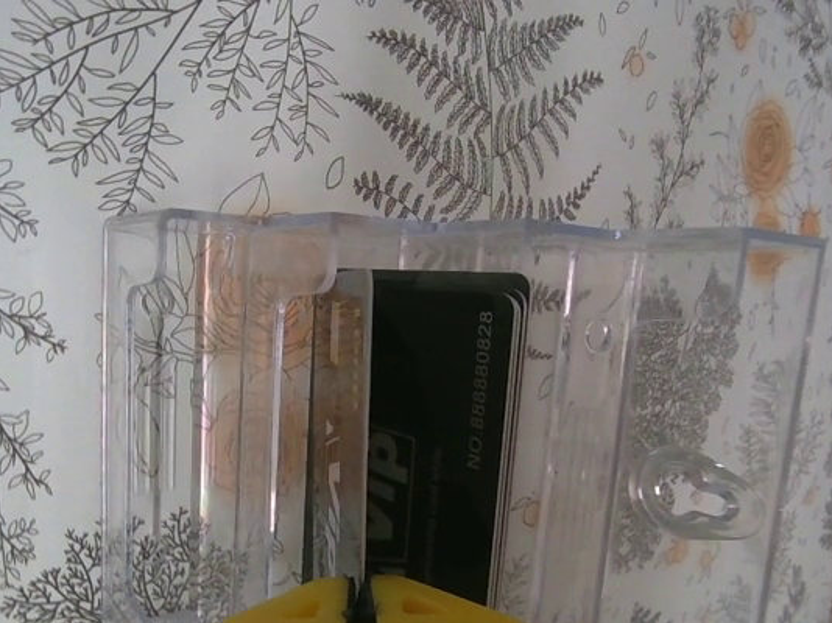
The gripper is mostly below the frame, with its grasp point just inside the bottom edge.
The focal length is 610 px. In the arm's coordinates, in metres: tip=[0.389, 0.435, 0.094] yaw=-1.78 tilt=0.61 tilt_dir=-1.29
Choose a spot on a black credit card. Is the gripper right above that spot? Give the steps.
Black credit card: pixel (449, 436)
Spot straight below the gripper: (203, 474)
Gap right in the picture ≈ 0.024 m
Gap up in the picture ≈ 0.021 m
Picture right, in the arm's axes = (cos(yaw), sin(yaw)) = (cos(-1.78), sin(-1.78)) = (-0.208, -0.978)
Picture up, in the arm's axes = (-sin(yaw), cos(yaw)) = (0.978, -0.208)
Move = gap right × picture right + gap up × picture up = 0.024 × (-0.208, -0.978) + 0.021 × (0.978, -0.208) = (0.016, -0.028) m
New position = tip + move = (0.389, 0.435) + (0.016, -0.028) = (0.405, 0.407) m
Distance to move = √(0.016² + (-0.028)²) = 0.032 m
Lined up (within 0.02 m)? 0.032 ≥ 0.02, so no
